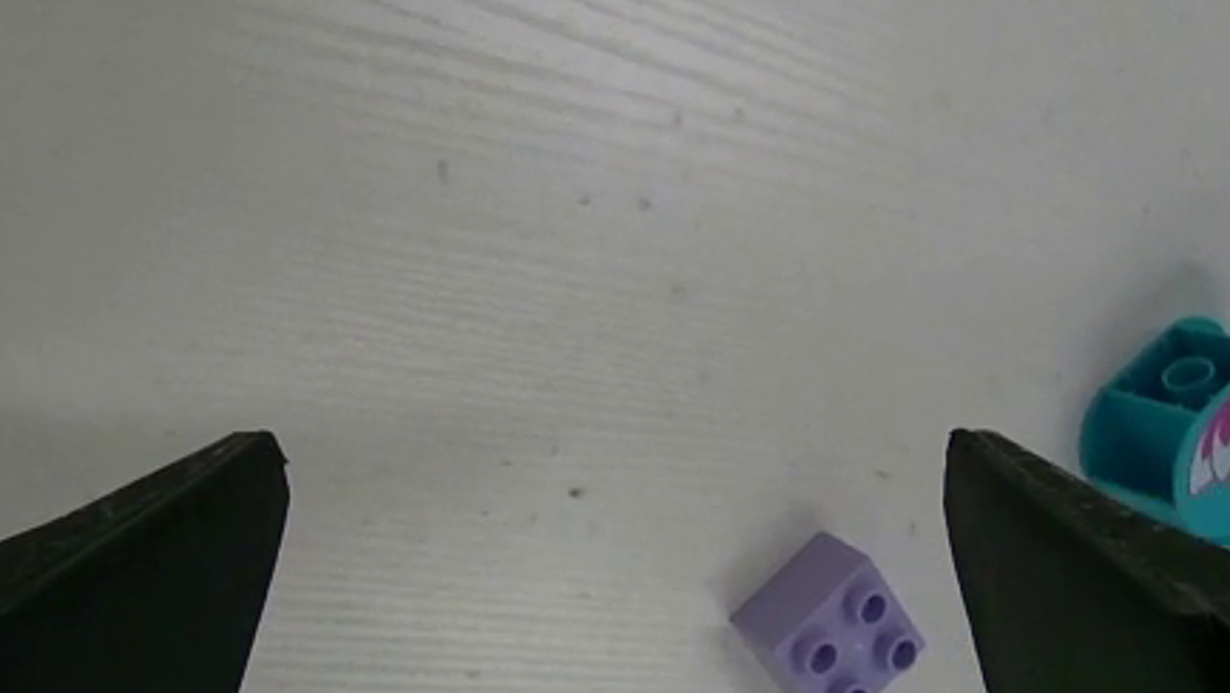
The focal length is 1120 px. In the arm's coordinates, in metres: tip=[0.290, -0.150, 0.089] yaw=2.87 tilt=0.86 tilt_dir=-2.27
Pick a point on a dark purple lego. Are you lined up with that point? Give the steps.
Dark purple lego: at (828, 629)
Going straight down, the gripper lands at: (447, 370)
Gap right in the image ≈ 0.081 m
Gap up in the image ≈ -0.063 m
Image right, in the arm's axes = (cos(yaw), sin(yaw)) = (cos(2.87), sin(2.87)) = (-0.963, 0.268)
Image up, in the arm's axes = (-sin(yaw), cos(yaw)) = (-0.268, -0.963)
Move = gap right · image right + gap up · image up = 0.081 · (-0.963, 0.268) + (-0.063) · (-0.268, -0.963) = (-0.061, 0.082) m
Goal = tip + move = (0.290, -0.150) + (-0.061, 0.082) = (0.229, -0.068) m
Length of the move = √((-0.061)² + 0.082²) = 0.102 m
Lined up (within 0.02 m)? 0.102 ≥ 0.02, so no
